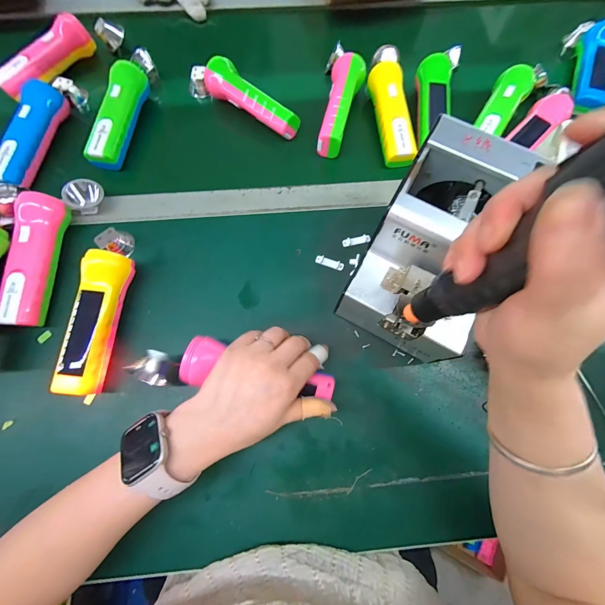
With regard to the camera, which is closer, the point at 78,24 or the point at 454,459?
the point at 454,459

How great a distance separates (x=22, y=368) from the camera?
1.078ft

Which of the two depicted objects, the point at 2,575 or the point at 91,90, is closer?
the point at 2,575

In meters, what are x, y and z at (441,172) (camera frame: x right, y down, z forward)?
(0.131, -0.122, 0.266)

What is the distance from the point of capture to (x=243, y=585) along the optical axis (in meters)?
0.259

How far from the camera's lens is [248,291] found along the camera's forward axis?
0.360 meters

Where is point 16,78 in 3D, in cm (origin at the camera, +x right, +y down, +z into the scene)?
(-39.9, -31.1, 39.4)

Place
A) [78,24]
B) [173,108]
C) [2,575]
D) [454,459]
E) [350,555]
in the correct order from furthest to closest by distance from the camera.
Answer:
[173,108], [78,24], [454,459], [350,555], [2,575]

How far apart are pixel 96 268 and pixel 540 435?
0.420m

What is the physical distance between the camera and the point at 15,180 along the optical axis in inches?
14.48

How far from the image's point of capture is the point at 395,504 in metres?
0.295

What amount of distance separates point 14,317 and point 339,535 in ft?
1.374

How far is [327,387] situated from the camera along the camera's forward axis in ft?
0.958

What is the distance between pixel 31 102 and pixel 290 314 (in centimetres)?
45.0

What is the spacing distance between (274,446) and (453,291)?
0.244 m

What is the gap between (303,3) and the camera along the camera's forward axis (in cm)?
50.7

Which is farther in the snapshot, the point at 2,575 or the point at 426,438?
the point at 426,438

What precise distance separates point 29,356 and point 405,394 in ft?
1.448

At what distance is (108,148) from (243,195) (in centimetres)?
18.6

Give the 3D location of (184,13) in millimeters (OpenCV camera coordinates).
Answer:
(-206, -505, 495)

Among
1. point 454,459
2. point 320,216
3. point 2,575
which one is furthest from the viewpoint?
point 320,216

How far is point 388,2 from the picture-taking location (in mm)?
509

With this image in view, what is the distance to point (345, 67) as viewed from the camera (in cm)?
40.9
